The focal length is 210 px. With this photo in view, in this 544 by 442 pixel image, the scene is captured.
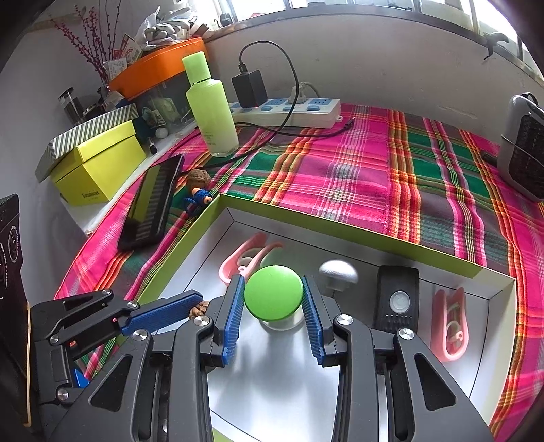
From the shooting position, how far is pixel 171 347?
66mm

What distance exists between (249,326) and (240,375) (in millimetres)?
35

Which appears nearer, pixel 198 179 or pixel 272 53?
pixel 198 179

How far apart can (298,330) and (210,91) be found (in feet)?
0.88

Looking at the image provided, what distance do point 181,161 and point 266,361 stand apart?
27.8 cm

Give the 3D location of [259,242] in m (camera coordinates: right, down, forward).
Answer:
(-0.008, 0.010, 0.154)

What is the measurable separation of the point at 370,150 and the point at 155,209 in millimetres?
269

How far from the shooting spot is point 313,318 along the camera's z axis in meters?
0.08

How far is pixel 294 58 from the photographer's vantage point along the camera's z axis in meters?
0.35

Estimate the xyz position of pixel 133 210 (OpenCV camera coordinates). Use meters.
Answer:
(-0.183, -0.023, 0.237)

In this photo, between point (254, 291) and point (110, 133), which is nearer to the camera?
point (254, 291)

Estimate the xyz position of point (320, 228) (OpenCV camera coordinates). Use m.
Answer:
(0.033, 0.000, 0.135)

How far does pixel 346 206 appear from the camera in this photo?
175 millimetres

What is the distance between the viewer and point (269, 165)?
23.6 centimetres

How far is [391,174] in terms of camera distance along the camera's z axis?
0.19 meters

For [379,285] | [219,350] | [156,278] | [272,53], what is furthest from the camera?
[272,53]

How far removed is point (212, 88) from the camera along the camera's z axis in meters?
0.21

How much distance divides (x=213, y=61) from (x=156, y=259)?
53.9cm

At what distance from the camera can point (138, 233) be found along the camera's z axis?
20.7cm

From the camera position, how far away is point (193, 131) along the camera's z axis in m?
0.40

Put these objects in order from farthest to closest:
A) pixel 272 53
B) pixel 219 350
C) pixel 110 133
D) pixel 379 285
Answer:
pixel 272 53, pixel 110 133, pixel 379 285, pixel 219 350

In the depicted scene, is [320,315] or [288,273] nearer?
[320,315]

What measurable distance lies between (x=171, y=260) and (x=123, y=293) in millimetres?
97
